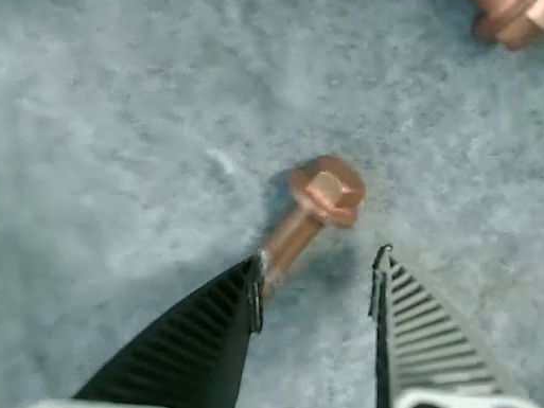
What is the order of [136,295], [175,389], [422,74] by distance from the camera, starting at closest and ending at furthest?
1. [175,389]
2. [422,74]
3. [136,295]

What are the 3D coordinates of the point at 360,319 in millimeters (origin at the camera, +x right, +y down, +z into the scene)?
(27, 36, 148)

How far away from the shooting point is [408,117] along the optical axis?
0.122 meters

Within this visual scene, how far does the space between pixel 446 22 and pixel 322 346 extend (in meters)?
0.101

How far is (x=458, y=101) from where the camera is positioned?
0.120 metres

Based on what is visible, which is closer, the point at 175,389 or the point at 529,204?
the point at 175,389

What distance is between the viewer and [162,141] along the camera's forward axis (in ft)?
0.418

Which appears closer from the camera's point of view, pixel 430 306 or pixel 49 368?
pixel 430 306

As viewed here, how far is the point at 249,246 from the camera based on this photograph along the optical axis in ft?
0.456

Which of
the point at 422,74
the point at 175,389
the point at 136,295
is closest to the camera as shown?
the point at 175,389

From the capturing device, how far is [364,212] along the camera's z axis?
0.438 feet

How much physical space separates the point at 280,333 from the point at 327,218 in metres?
0.050

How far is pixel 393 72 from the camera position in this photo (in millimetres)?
118

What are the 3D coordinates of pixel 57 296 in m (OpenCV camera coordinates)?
(-0.064, 0.028, 0.148)

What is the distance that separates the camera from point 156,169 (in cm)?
13.0

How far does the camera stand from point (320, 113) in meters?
0.123

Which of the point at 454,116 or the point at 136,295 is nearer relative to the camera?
the point at 454,116

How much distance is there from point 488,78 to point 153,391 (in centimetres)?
10.4

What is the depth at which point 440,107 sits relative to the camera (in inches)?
4.77

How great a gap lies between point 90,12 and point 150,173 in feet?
0.137

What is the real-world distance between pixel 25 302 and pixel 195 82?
8.7cm

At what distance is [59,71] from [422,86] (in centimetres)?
9.1

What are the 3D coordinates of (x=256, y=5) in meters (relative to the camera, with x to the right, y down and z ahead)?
(-0.004, -0.047, 0.113)
